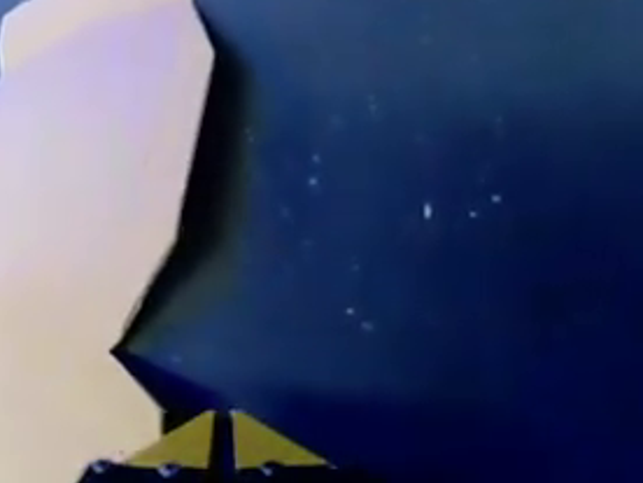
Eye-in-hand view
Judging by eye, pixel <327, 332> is 12.3 centimetres from the camera.
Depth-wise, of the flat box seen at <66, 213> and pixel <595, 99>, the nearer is pixel <595, 99>.
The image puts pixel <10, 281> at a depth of 20.6 centimetres.
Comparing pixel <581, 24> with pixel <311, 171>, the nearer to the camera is pixel <581, 24>.
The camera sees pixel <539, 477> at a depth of 9.1 centimetres.
